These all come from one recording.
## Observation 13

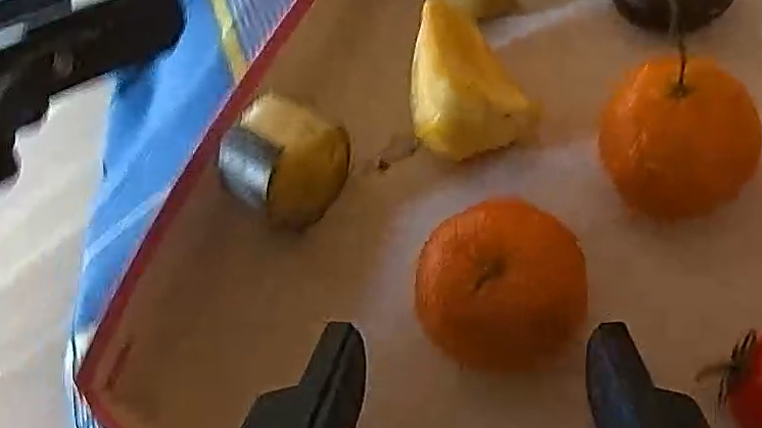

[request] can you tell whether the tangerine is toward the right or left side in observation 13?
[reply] right
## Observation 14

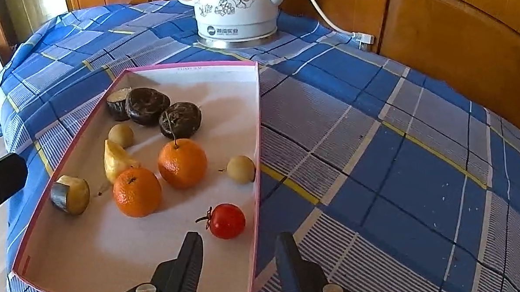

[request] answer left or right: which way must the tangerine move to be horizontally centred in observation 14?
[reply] right
